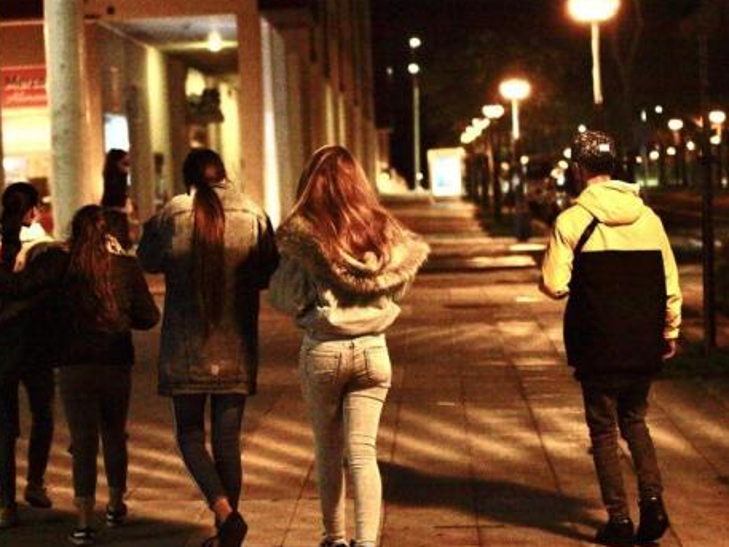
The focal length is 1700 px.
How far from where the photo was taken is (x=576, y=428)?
10.9 meters

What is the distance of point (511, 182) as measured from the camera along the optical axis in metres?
47.5

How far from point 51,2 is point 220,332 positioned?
1642cm

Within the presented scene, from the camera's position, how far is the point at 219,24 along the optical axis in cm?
3360

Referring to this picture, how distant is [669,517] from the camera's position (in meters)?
8.11

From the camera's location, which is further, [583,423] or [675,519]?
[583,423]

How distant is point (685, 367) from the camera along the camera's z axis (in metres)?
13.5

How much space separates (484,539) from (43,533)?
2.09 m

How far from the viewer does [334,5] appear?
4992cm

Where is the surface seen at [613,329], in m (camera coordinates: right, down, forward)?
(1.08, 0.24, 7.41)

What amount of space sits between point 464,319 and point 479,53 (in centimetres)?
5219

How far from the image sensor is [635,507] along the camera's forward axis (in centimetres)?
835

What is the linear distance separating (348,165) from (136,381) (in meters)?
7.21

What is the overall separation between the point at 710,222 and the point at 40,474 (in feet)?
24.0

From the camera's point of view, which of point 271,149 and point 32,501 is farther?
point 271,149

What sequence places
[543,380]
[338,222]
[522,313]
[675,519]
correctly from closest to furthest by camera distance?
[338,222] < [675,519] < [543,380] < [522,313]

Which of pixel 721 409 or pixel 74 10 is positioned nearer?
pixel 721 409

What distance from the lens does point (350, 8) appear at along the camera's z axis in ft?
207

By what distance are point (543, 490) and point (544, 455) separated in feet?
3.55

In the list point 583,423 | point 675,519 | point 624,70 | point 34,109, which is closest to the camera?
point 675,519

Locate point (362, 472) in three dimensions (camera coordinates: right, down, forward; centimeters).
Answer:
(-1, 79, 674)

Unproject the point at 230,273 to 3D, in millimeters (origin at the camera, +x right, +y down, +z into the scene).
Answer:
(-558, 0, 7067)

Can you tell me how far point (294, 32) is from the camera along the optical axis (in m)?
35.4
